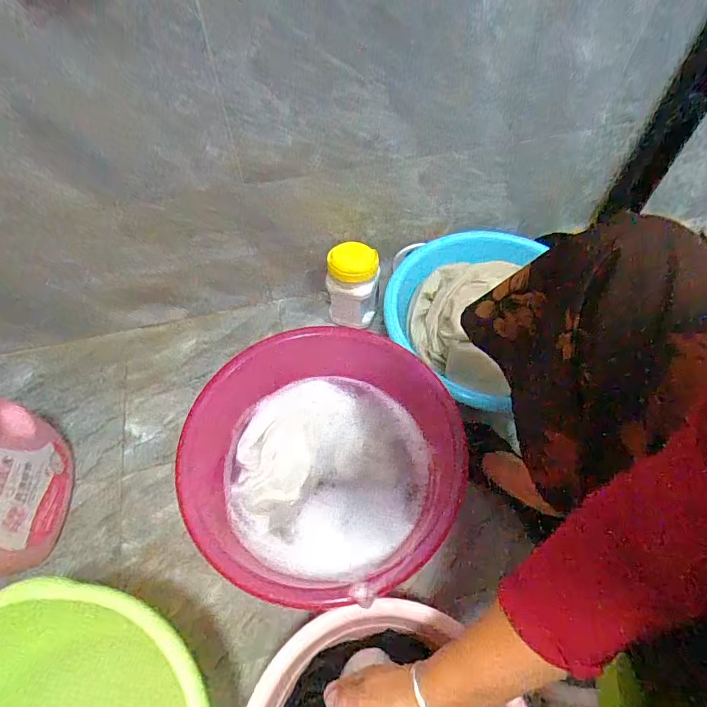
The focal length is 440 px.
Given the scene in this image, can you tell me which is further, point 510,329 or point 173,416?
point 173,416

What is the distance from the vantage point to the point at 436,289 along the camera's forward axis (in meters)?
0.816

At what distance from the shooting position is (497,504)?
584mm

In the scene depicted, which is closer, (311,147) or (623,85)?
(311,147)

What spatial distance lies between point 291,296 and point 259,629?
22.53 inches

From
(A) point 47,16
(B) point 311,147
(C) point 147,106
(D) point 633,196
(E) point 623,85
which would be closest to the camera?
(A) point 47,16

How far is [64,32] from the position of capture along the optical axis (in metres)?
0.468

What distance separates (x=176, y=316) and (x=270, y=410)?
0.309 m

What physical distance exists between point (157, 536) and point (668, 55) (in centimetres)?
112.7

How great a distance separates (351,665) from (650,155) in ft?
3.160

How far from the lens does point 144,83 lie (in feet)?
1.757

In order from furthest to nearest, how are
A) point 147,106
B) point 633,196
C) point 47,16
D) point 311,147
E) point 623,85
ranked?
point 633,196, point 623,85, point 311,147, point 147,106, point 47,16

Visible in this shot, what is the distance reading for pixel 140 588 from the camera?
0.616 meters

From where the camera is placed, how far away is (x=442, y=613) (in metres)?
0.497

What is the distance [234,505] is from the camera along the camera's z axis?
63.5cm

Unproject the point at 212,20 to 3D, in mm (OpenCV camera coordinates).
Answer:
(-153, -360, 474)

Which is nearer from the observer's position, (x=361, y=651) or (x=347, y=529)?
(x=361, y=651)

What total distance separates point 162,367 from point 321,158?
0.474 meters

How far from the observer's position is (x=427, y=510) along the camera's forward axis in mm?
616

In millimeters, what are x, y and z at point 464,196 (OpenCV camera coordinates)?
(205, -289, 809)

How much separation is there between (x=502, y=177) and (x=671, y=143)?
323 mm

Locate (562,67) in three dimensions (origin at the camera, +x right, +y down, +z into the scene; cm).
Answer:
(30.7, -42.0, 64.4)

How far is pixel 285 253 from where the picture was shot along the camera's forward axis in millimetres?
822
